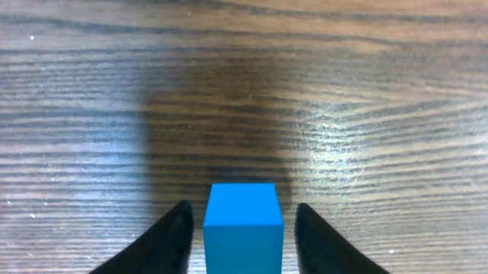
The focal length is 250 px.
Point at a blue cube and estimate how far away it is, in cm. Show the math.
Location: (242, 224)
Endpoints: (203, 228), (283, 228)
Size in the image = 283 - 203 = 80 px
Actual size: about 2.5 cm
Distance = focal length * actual size / size in the image = 250 * 2.5 / 80 = 7.8 cm
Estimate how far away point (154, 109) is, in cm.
9.3
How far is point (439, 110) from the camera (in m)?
0.095
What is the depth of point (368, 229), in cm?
11.1
